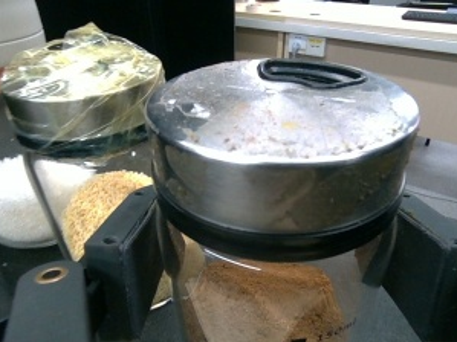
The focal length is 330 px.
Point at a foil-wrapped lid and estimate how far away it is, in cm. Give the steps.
Position in the image: (80, 81)
Opposite edges: (14, 122), (161, 63)
Apparent size = √((161 − 14)² + (122 − 63)²) = 158 px
Actual size ≈ 5.2 cm
Depth = focal length × actual size / apparent size = 330 × 5.2 / 158 = 10.9 cm
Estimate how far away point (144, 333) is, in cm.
15.0
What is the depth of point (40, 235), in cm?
18.3
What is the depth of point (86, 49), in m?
0.115
